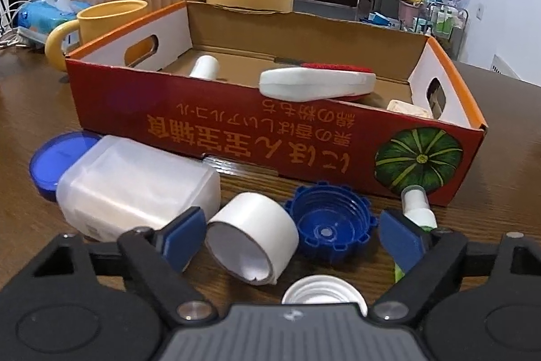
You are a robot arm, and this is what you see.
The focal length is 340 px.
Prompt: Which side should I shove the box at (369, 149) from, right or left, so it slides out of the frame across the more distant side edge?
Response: right

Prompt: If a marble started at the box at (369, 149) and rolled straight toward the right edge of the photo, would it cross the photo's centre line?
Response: no

